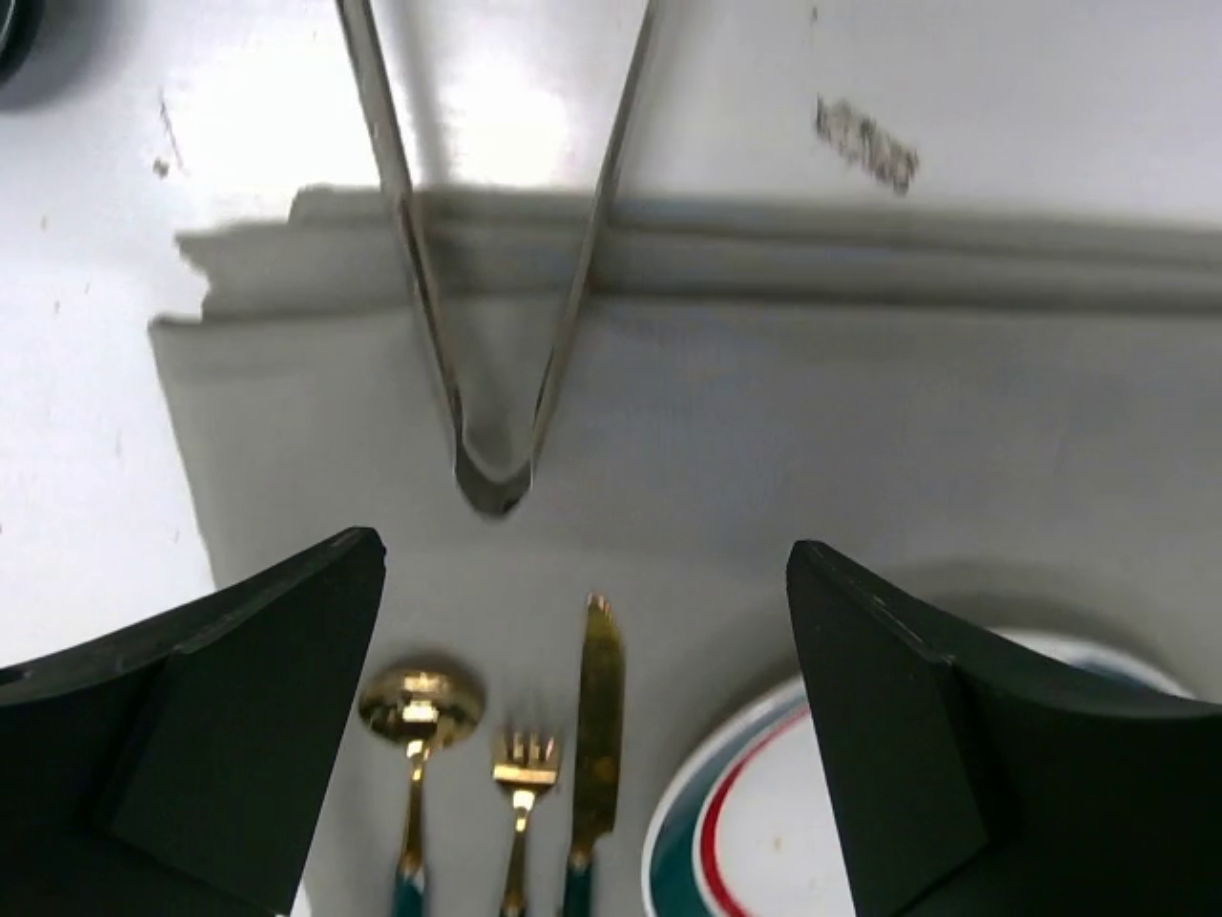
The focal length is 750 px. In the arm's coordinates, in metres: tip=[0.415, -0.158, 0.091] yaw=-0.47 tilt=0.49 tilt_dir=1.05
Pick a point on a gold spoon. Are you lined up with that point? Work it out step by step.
Gold spoon: pixel (417, 707)
Where the gripper would land: (585, 434)
Gap right in the image ≈ -0.055 m
Gap up in the image ≈ -0.092 m
Image right, in the arm's axes = (cos(yaw), sin(yaw)) = (cos(-0.47), sin(-0.47)) = (0.892, -0.453)
Image up, in the arm's axes = (-sin(yaw), cos(yaw)) = (0.453, 0.892)
Move = gap right · image right + gap up · image up = -0.055 · (0.892, -0.453) + (-0.092) · (0.453, 0.892) = (-0.091, -0.057) m
Goal = tip + move = (0.415, -0.158) + (-0.091, -0.057) = (0.324, -0.215) m
Distance to move = √((-0.091)² + (-0.057)²) = 0.107 m
Lined up (within 0.02 m)? 0.107 ≥ 0.02, so no
